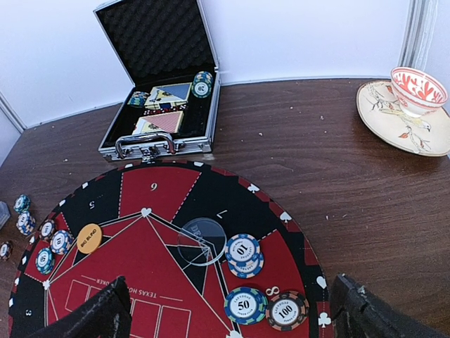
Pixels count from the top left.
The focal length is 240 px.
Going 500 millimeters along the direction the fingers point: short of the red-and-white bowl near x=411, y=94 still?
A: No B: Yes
A
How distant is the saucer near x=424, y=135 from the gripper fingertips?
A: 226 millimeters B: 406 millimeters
B
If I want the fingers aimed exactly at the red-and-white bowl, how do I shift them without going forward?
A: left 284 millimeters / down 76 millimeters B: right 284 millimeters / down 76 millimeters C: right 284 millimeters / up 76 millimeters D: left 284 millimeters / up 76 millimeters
C
